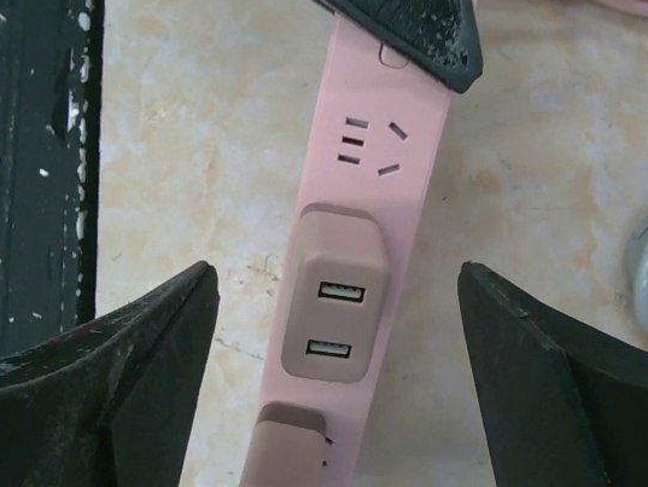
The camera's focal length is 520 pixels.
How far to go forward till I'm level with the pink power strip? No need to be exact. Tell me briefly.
Around 56 mm to go.
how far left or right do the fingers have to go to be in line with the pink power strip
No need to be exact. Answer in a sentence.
I'd say 13 mm to the right.
